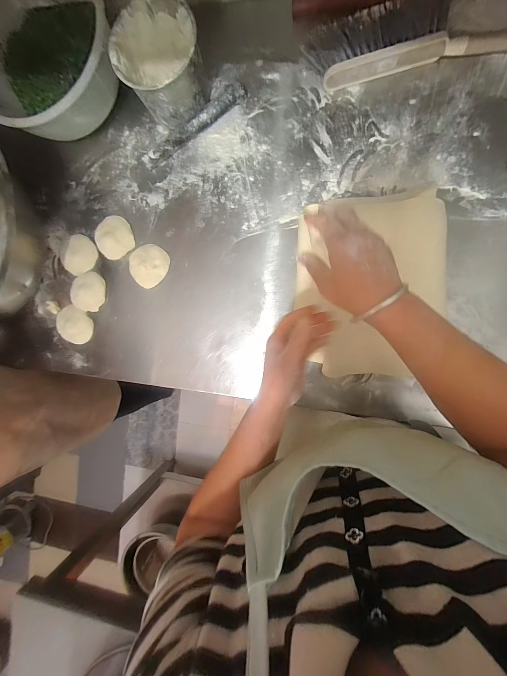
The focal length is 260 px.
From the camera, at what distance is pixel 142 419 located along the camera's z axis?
1443mm

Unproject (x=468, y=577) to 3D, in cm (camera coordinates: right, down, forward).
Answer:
(12.5, 13.9, 15.0)

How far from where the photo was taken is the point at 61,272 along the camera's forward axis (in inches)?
23.60

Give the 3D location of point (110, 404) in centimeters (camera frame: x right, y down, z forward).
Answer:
(-45.3, 20.9, 81.7)

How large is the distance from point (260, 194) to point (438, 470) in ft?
1.71

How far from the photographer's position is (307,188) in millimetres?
504

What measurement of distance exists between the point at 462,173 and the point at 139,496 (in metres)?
1.44

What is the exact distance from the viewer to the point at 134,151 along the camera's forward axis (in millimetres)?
561

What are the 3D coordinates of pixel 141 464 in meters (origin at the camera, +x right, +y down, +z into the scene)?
(-0.639, 0.718, 1.468)

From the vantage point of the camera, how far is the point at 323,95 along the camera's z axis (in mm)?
494

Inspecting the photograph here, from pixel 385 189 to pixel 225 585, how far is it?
609 mm

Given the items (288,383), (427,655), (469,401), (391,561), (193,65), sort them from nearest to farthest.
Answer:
1. (427,655)
2. (391,561)
3. (469,401)
4. (288,383)
5. (193,65)

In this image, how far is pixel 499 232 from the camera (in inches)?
17.66

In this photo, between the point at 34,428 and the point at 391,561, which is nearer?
the point at 391,561

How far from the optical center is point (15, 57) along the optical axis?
525 millimetres

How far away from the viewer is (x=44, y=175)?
1.933 feet

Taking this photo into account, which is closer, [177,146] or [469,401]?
[469,401]

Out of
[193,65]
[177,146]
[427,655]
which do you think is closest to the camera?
[427,655]

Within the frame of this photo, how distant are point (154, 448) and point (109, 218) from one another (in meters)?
1.25

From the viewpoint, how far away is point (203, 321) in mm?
549

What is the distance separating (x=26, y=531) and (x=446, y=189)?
8.242ft

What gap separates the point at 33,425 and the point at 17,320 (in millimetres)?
258

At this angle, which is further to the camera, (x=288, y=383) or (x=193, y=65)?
(x=193, y=65)
